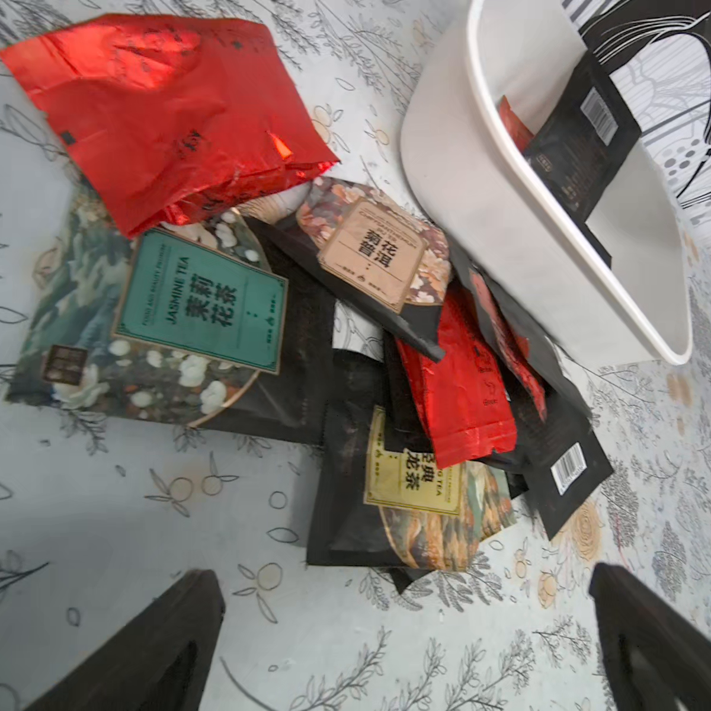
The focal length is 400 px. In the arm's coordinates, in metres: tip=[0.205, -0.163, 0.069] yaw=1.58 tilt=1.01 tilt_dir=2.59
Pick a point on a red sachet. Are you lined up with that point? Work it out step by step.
Red sachet: at (167, 97)
Where the gripper would land if lowered straight down: (286, 559)
Error right in the image ~ -0.063 m
Error up in the image ~ 0.130 m
Image right, in the arm's axes = (cos(yaw), sin(yaw)) = (cos(1.58), sin(1.58)) = (-0.009, 1.000)
Image up, in the arm's axes = (-sin(yaw), cos(yaw)) = (-1.000, -0.009)
Move = error right * image right + error up * image up = -0.063 * (-0.009, 1.000) + 0.130 * (-1.000, -0.009) = (-0.129, -0.064) m
Target = tip + move = (0.205, -0.163) + (-0.129, -0.064) = (0.076, -0.227) m
Length of the move = sqrt((-0.129)**2 + (-0.064)**2) = 0.144 m
Lined up (within 0.02 m)? 0.144 >= 0.02, so no
